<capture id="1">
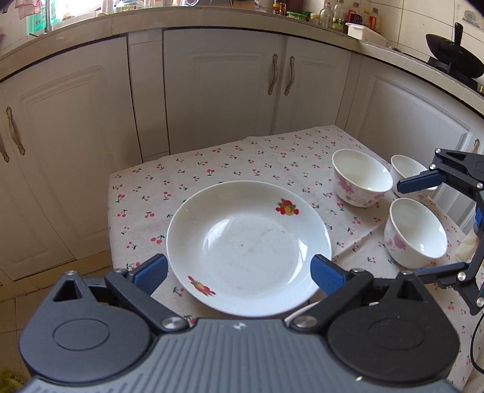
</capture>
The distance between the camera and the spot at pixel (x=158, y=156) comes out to 63.4 centimeters.
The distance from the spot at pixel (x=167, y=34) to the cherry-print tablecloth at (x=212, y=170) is 37.7 centimeters.
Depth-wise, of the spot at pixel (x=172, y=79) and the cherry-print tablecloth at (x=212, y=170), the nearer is the cherry-print tablecloth at (x=212, y=170).
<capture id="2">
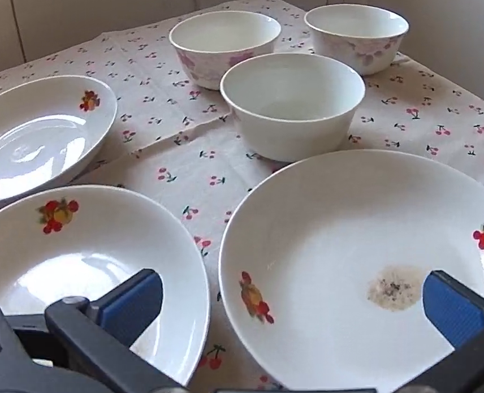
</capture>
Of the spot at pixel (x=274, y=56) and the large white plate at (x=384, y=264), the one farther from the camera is the spot at pixel (x=274, y=56).
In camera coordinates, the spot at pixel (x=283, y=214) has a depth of 25.6 centimeters.
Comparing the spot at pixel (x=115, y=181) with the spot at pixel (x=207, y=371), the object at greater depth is the spot at pixel (x=115, y=181).
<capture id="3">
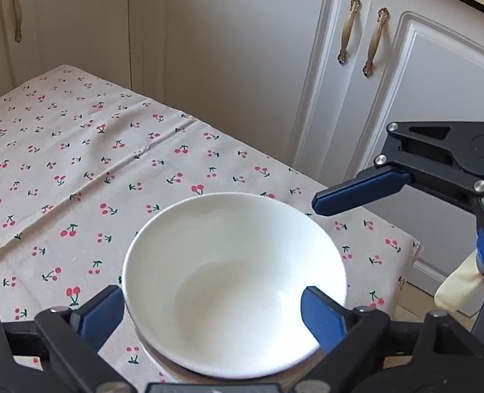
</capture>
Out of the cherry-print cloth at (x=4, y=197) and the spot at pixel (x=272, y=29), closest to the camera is the cherry-print cloth at (x=4, y=197).
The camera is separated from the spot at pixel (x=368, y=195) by 17.8 centimeters.
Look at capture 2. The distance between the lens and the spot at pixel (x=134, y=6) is 76.8 centimeters.
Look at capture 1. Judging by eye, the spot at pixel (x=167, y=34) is 41.1 centimeters from the camera.
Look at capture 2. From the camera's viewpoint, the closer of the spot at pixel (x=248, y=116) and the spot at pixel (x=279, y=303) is the spot at pixel (x=279, y=303).
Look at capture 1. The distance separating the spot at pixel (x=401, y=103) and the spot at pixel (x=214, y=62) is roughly 68.3 centimeters.
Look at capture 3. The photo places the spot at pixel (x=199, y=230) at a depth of 17.9 centimeters.
